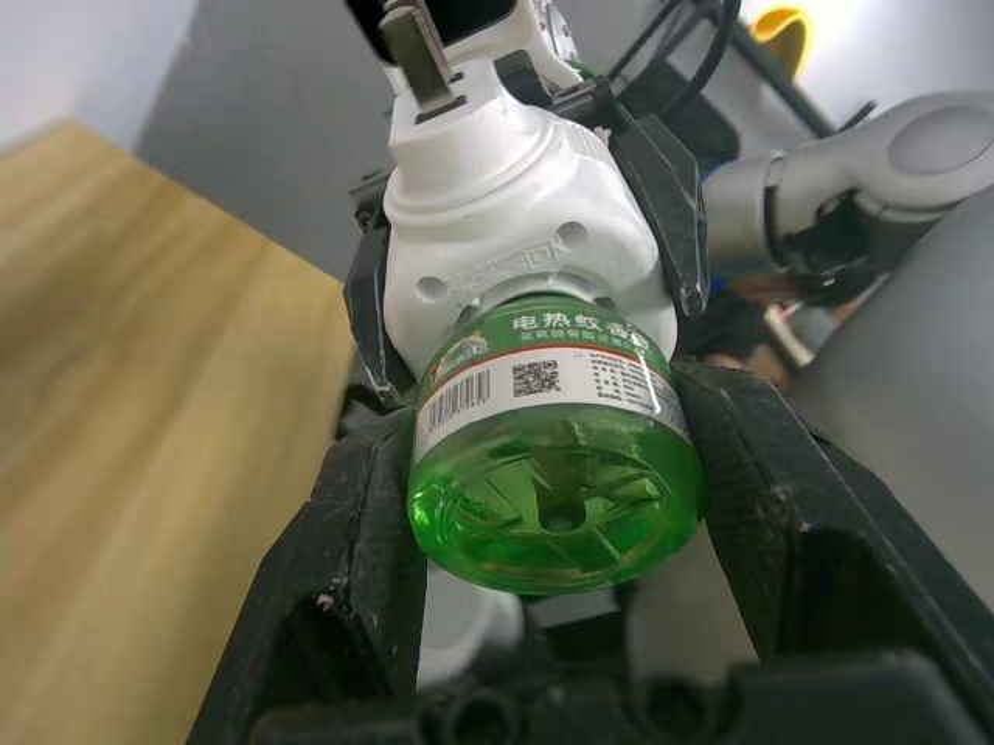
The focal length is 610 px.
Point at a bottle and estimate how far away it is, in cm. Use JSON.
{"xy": [552, 450], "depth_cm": 7.6}
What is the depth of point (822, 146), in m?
0.31
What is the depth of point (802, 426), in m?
0.07
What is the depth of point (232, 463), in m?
0.36
